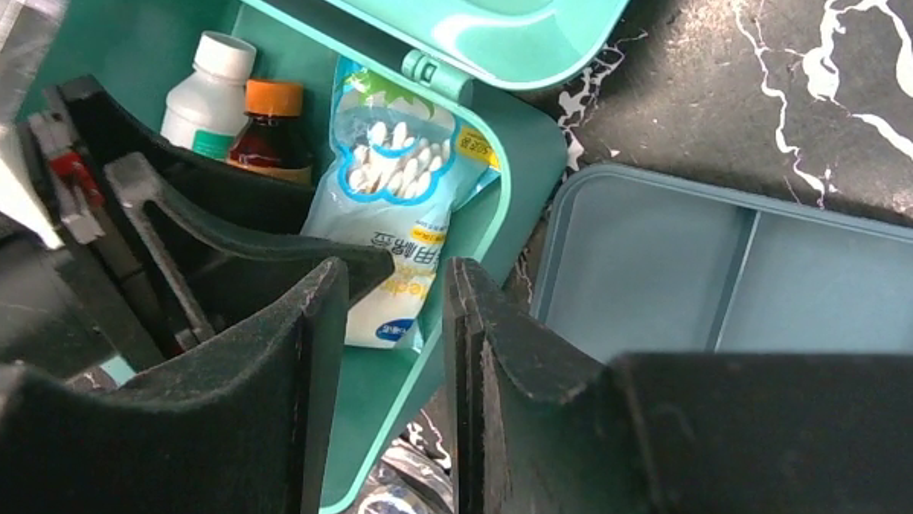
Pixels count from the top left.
If air were blown at the white bottle near 203,122 from the outside inward toward the photo's middle, which way would the white bottle near 203,122 be pushed, left or right? right
Does the orange cap near 267,96 come after or before the image centre in a right-to-left scan? after
